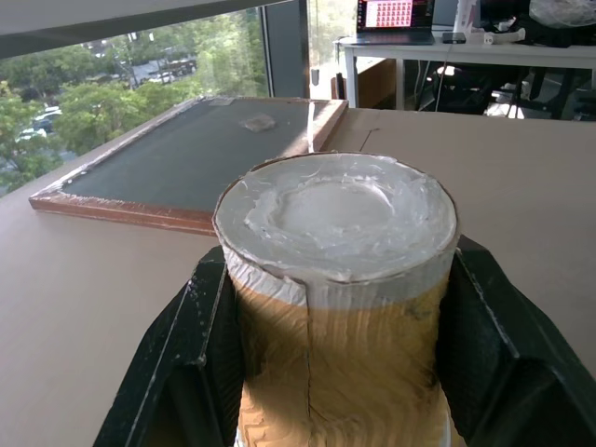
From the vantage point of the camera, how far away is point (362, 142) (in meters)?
0.52

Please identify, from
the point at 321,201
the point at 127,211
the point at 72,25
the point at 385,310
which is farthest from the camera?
the point at 72,25

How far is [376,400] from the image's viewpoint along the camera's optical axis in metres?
0.07

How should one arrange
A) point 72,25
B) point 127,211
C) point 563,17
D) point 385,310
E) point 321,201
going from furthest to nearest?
1. point 563,17
2. point 72,25
3. point 127,211
4. point 321,201
5. point 385,310

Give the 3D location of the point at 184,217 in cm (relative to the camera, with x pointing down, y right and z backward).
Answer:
(-0.7, -11.3, -36.7)

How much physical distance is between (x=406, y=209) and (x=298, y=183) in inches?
1.08

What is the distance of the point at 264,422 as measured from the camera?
80 mm

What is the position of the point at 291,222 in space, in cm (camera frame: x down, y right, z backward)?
(-0.1, -0.2, -7.7)

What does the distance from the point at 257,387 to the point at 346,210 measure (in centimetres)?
4.2

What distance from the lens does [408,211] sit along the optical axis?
0.08 meters

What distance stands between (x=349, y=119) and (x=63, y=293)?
1.523 ft

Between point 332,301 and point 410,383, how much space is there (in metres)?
0.03

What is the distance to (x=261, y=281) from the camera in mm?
65

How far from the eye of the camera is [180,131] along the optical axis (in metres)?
0.58

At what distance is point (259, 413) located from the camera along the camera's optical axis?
8.0 cm

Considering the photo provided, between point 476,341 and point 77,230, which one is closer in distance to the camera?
point 476,341

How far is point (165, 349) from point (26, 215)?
18.54 inches

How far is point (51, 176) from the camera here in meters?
0.49

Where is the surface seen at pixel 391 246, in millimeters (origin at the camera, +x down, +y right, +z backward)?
(4, 17, -66)

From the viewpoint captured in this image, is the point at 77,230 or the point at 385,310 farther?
the point at 77,230

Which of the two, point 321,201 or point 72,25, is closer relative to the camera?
point 321,201

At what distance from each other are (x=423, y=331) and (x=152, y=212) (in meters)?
0.36

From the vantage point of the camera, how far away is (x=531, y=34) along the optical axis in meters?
1.18
